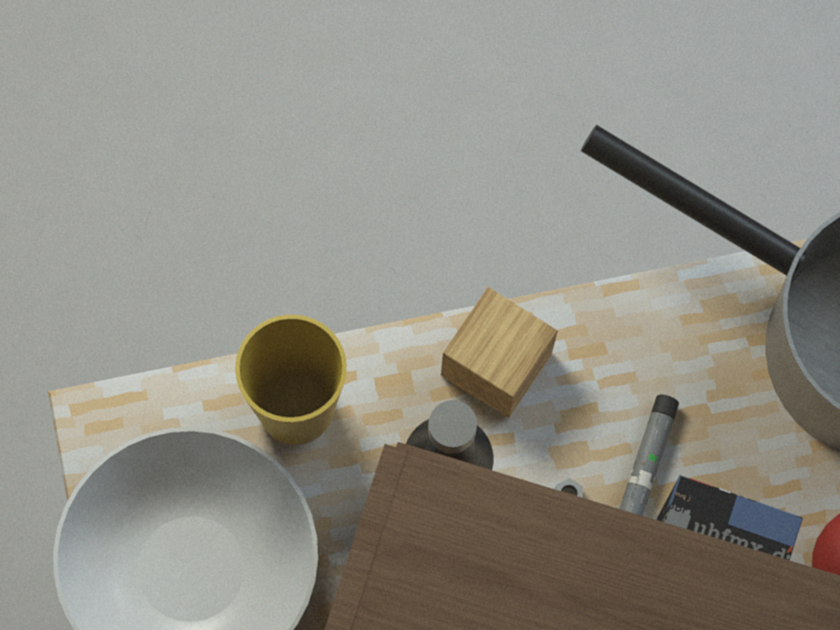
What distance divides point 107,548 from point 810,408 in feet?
1.655

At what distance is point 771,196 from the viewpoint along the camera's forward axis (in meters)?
2.423

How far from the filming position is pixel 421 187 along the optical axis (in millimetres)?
2419

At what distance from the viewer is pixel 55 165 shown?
2419mm

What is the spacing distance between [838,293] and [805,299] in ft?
0.082

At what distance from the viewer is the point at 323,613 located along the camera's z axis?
1677 millimetres

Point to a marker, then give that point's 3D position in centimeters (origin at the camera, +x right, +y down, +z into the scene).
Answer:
(650, 454), at (16.4, 10.0, 169.7)

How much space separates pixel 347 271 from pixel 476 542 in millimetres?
1032

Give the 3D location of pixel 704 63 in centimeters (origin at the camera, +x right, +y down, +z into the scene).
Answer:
(29.4, -26.0, 246.5)

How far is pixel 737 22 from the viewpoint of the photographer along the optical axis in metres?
2.479

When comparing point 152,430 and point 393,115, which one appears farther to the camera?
point 393,115

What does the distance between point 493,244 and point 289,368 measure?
0.723 m

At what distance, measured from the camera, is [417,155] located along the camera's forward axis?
2429mm

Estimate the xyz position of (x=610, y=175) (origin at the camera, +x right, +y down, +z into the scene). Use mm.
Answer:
(194, -143, 2427)

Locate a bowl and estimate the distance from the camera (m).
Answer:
(185, 538), 1.687 m

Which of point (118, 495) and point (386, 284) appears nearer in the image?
point (118, 495)

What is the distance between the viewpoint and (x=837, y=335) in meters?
1.740

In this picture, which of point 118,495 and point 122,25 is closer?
point 118,495

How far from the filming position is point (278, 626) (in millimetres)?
1640
